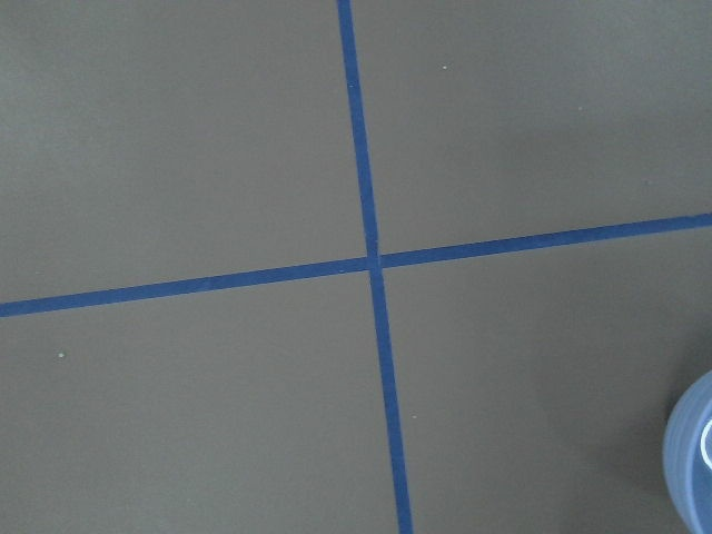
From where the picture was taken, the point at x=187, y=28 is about 15.1 inches away.
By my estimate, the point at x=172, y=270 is 14.7 inches from the camera.
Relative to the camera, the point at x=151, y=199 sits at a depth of 14.9 inches.
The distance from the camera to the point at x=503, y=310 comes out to 14.7 inches.
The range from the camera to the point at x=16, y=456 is 14.4 inches.
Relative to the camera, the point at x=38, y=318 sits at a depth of 14.7 inches.
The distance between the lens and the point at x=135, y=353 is 14.6 inches.
